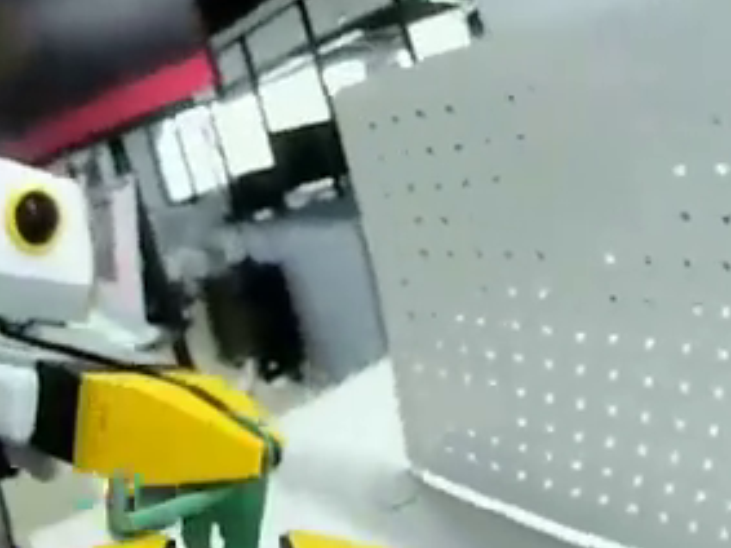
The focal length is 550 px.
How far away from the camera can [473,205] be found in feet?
1.229

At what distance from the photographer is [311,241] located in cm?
253.9

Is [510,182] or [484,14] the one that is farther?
[484,14]

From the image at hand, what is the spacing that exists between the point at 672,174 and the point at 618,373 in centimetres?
13.1

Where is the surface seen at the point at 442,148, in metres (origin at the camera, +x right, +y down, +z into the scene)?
(0.057, -0.086, 0.377)

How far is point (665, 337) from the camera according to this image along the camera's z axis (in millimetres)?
297

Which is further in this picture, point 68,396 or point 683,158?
point 683,158

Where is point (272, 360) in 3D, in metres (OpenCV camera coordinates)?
(-0.465, 0.441, 2.729)

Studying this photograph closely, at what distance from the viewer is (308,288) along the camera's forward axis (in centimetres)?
264.9

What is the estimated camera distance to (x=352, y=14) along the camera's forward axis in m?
4.028

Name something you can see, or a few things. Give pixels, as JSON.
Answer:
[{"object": "green hook", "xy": [207, 520]}]

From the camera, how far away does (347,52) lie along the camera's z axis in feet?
13.821

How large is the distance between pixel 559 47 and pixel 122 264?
73.8cm

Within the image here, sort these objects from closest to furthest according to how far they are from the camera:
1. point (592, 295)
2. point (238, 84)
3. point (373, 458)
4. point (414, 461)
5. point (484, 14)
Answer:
point (592, 295) < point (414, 461) < point (373, 458) < point (484, 14) < point (238, 84)

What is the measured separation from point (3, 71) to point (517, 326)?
828 millimetres

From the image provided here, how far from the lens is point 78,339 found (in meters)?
0.184

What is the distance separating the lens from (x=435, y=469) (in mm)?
494

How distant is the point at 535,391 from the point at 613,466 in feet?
0.270
